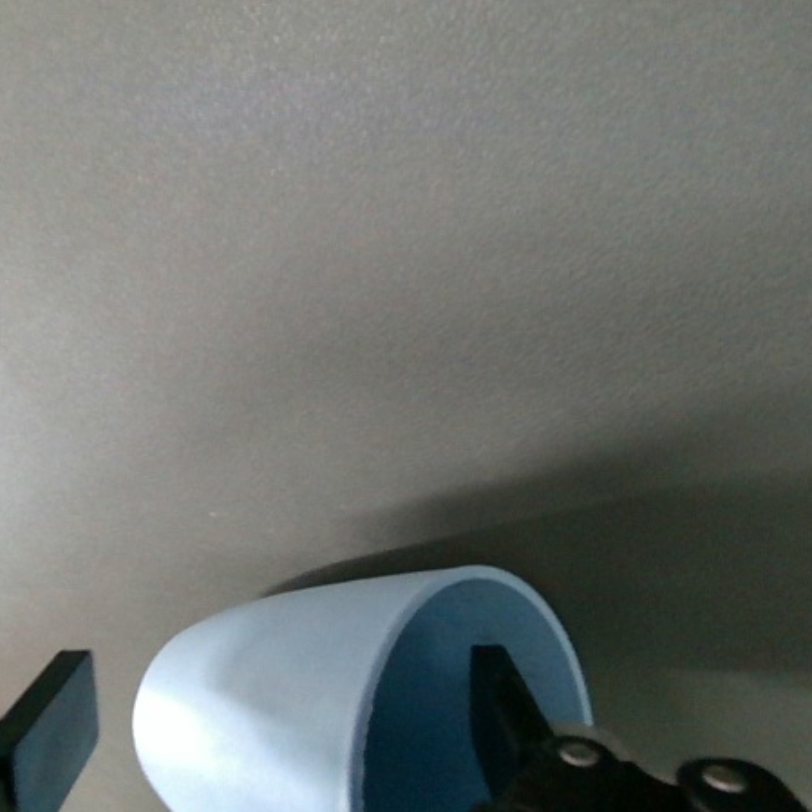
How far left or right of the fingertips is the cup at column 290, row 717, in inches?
Just about 0.1 inches right.
